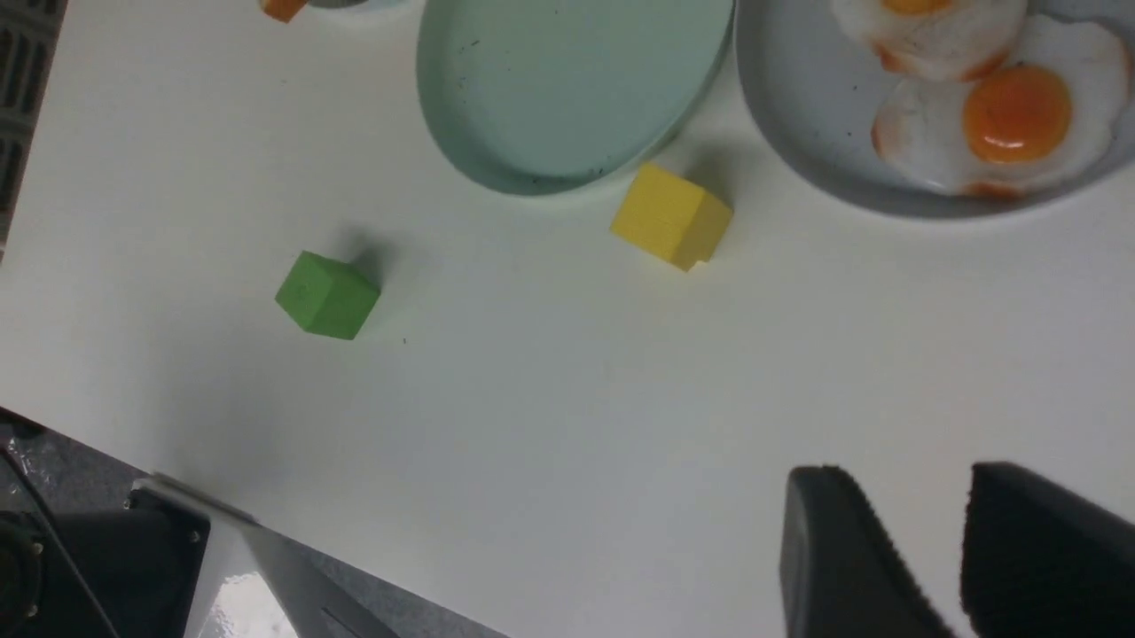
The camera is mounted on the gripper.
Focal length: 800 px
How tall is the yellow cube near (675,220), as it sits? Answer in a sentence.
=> The yellow cube near (675,220) rises 1.4 in from the work surface.
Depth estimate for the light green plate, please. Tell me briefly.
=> The light green plate sits 17.0 in from the camera.
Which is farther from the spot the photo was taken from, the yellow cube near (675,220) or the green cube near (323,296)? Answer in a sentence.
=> Of the two, the yellow cube near (675,220) and the green cube near (323,296), the farther is the green cube.
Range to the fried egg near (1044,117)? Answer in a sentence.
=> By my estimate, the fried egg near (1044,117) is 11.7 in from the camera.
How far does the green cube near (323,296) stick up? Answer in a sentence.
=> As it sits, the green cube near (323,296) is 1.4 in tall.
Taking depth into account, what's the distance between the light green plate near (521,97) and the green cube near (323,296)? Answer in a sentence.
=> The estimated distance from the green cube near (323,296) to the light green plate near (521,97) is 6.0 in.
